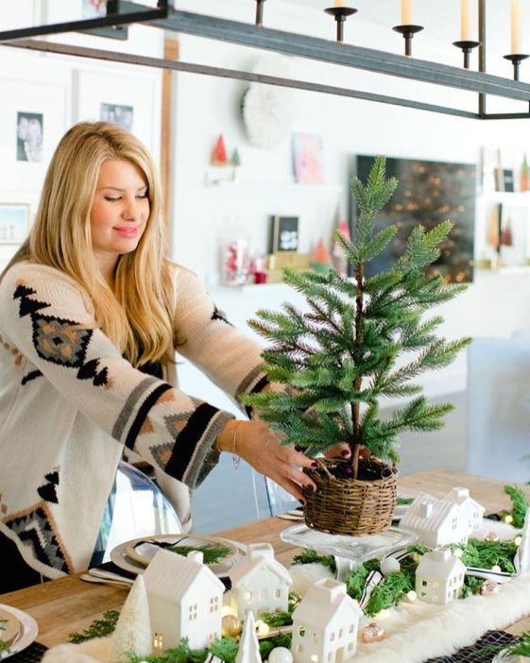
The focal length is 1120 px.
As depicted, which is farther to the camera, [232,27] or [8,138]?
[8,138]

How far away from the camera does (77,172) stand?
85.1 inches

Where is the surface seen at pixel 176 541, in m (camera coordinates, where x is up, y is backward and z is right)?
(-0.38, -2.03, -0.16)

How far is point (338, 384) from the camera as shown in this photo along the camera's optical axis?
162cm

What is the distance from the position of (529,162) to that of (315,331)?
9355 millimetres

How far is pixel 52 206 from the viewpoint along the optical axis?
217cm

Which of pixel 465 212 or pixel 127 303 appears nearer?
pixel 127 303

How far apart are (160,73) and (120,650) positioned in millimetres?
4047

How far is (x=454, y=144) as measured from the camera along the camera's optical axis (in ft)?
30.6

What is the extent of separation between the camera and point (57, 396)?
2088mm

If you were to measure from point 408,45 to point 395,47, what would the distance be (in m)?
7.02

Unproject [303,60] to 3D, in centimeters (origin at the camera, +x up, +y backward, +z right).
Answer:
(175, -734, 25)

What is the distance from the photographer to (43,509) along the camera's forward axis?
2041 millimetres

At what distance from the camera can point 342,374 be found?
1.63 m

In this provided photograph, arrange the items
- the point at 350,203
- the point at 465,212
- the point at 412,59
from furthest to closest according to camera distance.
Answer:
the point at 465,212 → the point at 350,203 → the point at 412,59

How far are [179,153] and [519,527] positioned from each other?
4.56 metres

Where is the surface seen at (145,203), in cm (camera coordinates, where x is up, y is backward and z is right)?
(26, -225, -24)

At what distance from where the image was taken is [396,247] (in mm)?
8783

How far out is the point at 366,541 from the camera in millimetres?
1783

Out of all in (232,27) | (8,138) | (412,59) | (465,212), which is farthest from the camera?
(465,212)

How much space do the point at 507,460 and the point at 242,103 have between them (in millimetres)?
2855

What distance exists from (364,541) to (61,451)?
2.00 ft
